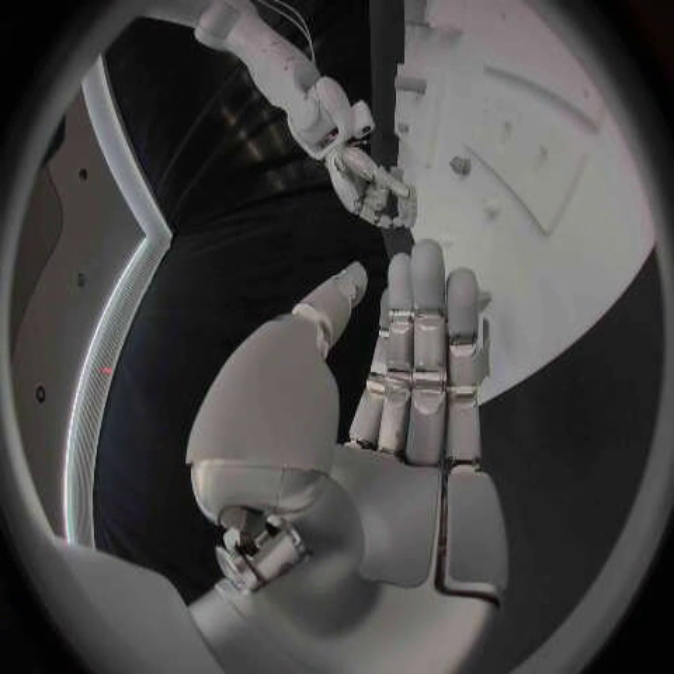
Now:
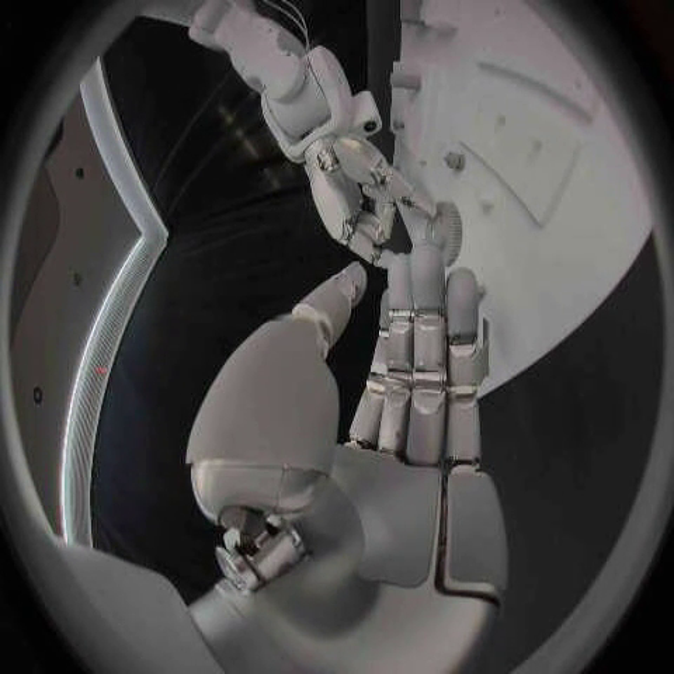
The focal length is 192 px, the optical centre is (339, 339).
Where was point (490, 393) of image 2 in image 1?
[499, 396]
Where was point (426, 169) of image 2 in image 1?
[431, 172]
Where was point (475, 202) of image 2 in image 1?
[480, 208]
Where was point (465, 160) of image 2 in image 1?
[471, 165]
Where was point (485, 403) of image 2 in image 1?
[492, 405]
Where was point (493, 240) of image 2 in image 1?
[499, 246]
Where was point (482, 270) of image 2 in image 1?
[487, 275]
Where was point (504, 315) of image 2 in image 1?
[509, 320]
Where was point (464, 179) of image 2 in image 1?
[469, 183]
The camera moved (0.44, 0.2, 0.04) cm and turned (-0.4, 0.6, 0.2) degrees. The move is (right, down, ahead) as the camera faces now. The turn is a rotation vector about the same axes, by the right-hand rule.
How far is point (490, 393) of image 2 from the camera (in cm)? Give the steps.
Same point in image 1: (499, 396)
Lens distortion: too large to triangulate
Estimated depth ≈ 15.6 cm
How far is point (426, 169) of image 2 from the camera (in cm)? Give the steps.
Same point in image 1: (431, 172)
Lens distortion: too large to triangulate
Estimated depth ≈ 21.8 cm
